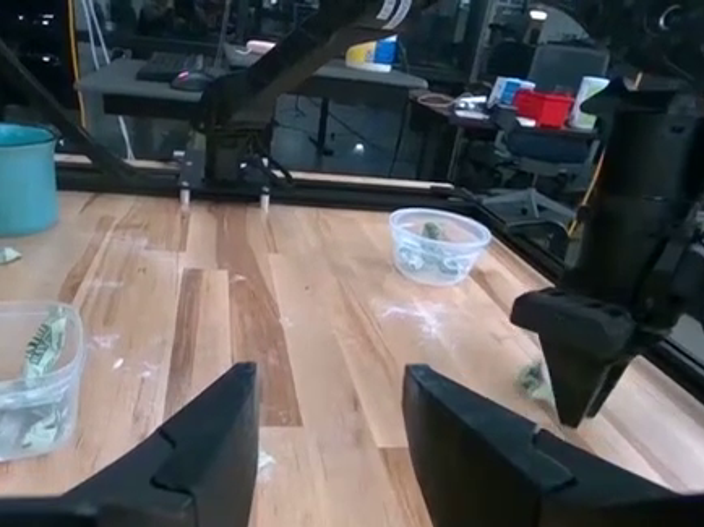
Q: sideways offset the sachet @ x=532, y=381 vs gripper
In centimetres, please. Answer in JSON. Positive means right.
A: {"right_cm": 18.0}
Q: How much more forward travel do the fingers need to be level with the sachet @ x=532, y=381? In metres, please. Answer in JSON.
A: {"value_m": 0.264}
